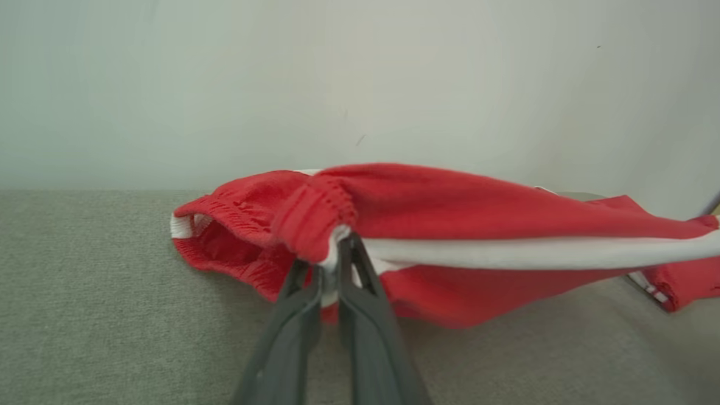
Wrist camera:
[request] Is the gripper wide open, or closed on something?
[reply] It is closed on the fabric.
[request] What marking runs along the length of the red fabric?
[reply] A white stripe
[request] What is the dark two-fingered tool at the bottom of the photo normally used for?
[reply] Gripping and holding things
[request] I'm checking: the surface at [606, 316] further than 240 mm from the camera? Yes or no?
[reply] Yes
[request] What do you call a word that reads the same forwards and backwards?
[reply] A palindrome
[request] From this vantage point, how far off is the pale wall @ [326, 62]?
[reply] 403 mm
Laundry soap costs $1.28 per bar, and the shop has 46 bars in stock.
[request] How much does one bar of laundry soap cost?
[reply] $1.28
